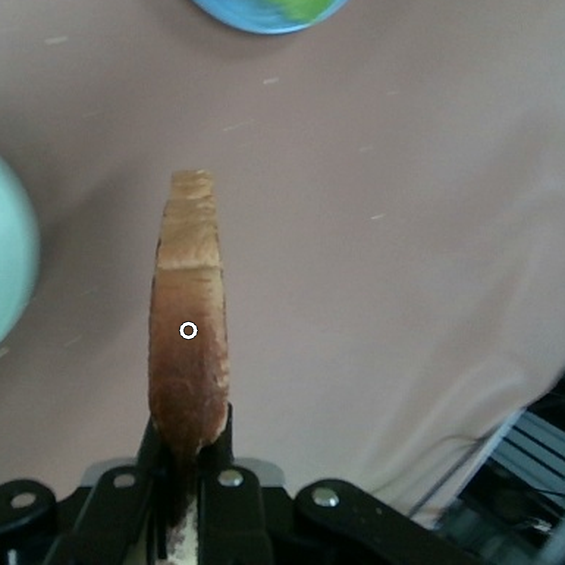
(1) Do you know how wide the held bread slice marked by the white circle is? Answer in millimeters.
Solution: around 18 millimeters
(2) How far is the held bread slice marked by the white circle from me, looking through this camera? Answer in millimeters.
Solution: around 132 millimeters
